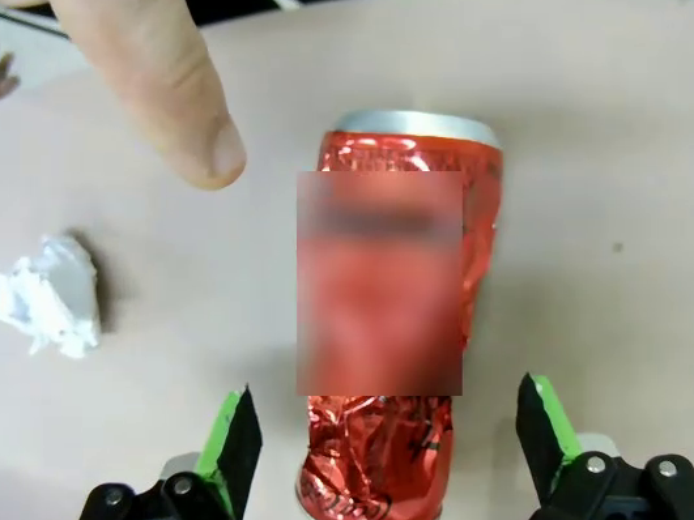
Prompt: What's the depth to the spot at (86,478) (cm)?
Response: approx. 21.4 centimetres

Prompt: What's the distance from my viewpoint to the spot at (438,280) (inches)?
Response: approx. 4.7 inches

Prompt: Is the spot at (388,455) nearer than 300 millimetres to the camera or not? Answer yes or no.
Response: yes

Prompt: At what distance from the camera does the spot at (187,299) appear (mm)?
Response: approx. 185 millimetres

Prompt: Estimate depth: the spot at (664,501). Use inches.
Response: approx. 2.8 inches

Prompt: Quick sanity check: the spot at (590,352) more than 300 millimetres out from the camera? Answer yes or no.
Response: no

